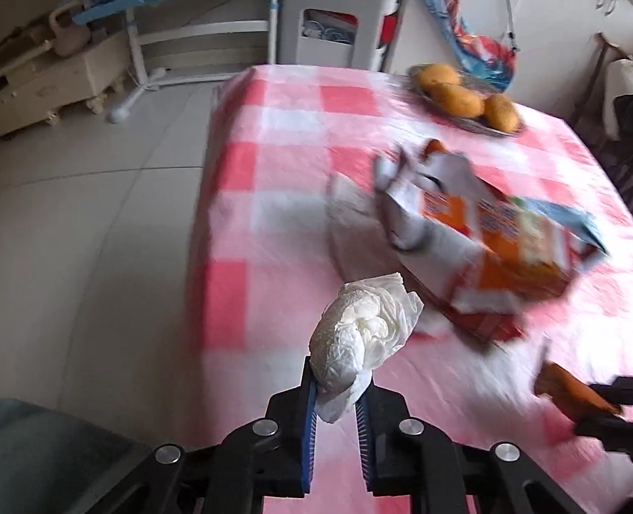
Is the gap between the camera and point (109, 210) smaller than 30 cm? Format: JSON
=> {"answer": false}
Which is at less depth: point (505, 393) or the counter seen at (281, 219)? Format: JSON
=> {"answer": "point (505, 393)"}
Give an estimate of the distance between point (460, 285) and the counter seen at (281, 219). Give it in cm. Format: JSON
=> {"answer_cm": 10.9}
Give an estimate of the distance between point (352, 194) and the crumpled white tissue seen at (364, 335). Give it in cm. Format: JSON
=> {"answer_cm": 13.3}
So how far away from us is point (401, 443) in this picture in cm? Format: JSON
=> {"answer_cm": 6.6}
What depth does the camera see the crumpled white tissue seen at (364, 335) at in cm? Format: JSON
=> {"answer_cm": 9.2}
